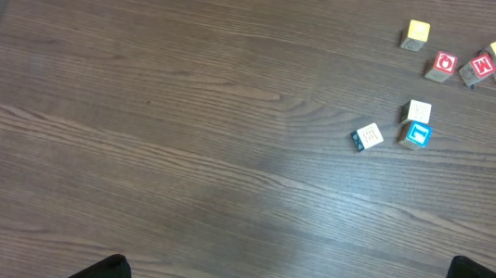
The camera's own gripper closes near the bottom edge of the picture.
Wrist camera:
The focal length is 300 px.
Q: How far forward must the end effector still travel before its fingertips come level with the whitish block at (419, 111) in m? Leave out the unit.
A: 0.354
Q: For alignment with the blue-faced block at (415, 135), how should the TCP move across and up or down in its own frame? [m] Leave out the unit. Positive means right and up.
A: [0.187, -0.077]
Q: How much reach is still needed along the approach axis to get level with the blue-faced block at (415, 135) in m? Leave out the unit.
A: 0.333
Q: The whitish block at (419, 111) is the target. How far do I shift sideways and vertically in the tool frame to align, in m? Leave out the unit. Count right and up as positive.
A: [0.195, -0.047]
